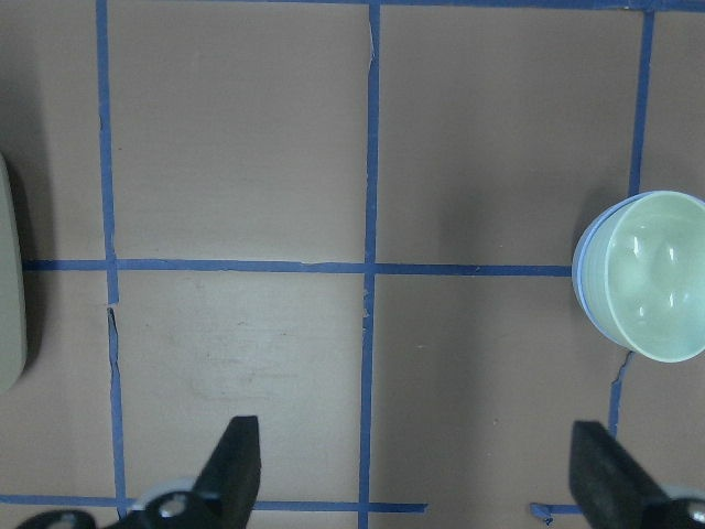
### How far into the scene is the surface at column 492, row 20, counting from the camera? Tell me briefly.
Approximately 45.2cm.

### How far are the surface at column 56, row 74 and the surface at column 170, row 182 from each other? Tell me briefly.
Roughly 13.8cm in a straight line.

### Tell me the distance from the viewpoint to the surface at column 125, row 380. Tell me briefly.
The depth is 49.6cm.

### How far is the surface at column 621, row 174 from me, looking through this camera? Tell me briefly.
The surface at column 621, row 174 sits about 47.1cm away.

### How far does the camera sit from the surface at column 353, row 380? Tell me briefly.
49.5cm or so.

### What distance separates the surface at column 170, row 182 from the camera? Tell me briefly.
The depth is 47.2cm.

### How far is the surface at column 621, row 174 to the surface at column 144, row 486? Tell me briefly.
Close to 55.1cm.

